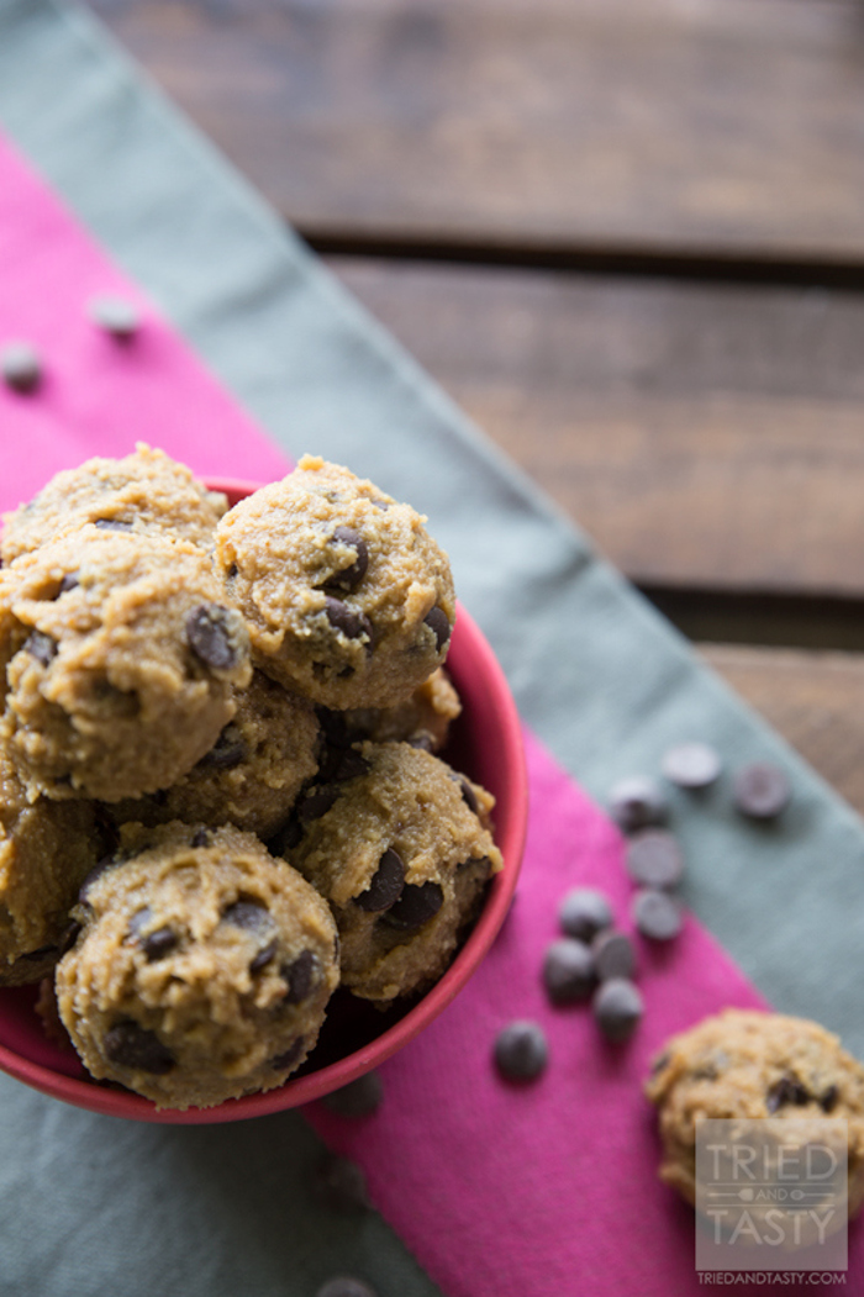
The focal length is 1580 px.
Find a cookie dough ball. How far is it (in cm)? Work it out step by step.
Location: (196, 966)
Edge pixels: (138, 1093), (256, 839)
Size in the image = √((256 - 138)² + (1093 - 839)²) = 280 px
True size ≈ 3.6 cm
Distance = focal length · true size / size in the image = 1580 · 3.6 / 280 = 20.3 cm
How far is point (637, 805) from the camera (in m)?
0.290
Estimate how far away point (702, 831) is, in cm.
29.7
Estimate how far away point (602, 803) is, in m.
0.295
